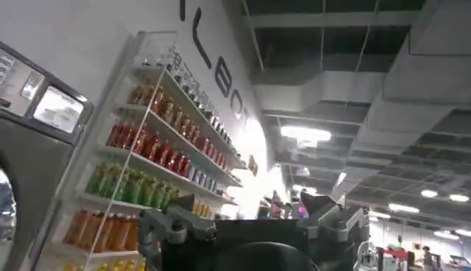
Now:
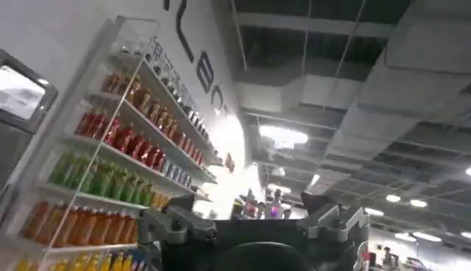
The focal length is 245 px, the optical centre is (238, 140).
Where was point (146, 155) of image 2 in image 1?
[172, 162]
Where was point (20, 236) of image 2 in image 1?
[65, 242]
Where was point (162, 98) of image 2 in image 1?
[184, 106]
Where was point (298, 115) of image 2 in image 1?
[319, 113]
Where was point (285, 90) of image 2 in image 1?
[305, 88]
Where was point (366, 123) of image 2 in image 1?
[393, 116]
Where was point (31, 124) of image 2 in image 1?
[73, 137]
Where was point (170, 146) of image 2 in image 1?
[194, 152]
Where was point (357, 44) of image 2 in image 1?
[377, 35]
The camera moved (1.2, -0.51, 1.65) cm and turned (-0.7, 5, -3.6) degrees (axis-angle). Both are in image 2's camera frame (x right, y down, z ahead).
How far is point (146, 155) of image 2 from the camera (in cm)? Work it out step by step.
Same point in image 1: (172, 162)
Lens distortion: small
Corrected for the turn = (172, 162) rotated by (0.7, -5, 3.6) degrees = (147, 155)
Parallax in x = 147 − 146 = 1 px, too small to triangulate
Depth ≈ 215.5 cm
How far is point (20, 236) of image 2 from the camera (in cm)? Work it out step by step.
Same point in image 1: (65, 242)
Lens distortion: small
Corrected for the turn = (65, 242) rotated by (0.7, -5, 3.6) degrees = (25, 233)
Parallax in x = 25 − 20 = 5 px, too small to triangulate
Depth ≈ 138.3 cm
